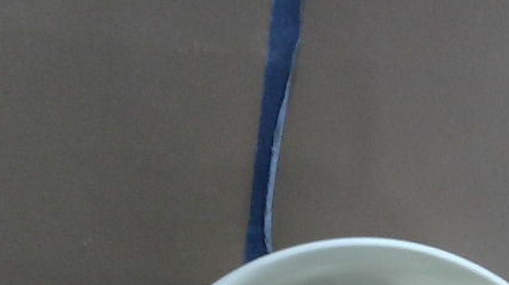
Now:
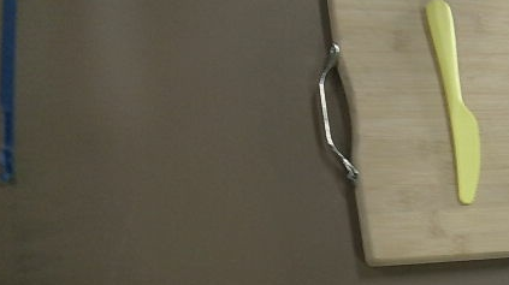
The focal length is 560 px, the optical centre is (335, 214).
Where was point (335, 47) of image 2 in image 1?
out of view
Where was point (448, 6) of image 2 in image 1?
out of view
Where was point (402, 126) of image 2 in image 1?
out of view
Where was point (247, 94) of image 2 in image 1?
out of view
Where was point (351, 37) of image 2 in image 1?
out of view
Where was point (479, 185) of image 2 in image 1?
out of view
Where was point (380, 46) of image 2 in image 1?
out of view
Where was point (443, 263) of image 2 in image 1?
out of view
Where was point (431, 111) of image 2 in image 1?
out of view
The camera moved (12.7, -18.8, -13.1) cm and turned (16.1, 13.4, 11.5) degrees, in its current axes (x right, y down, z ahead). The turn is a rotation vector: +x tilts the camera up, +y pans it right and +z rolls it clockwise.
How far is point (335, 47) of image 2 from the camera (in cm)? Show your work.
In image 1: out of view, so can't triangulate
Depth ≈ 44.0 cm
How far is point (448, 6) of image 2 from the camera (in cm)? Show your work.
In image 1: out of view, so can't triangulate
Depth ≈ 46.0 cm
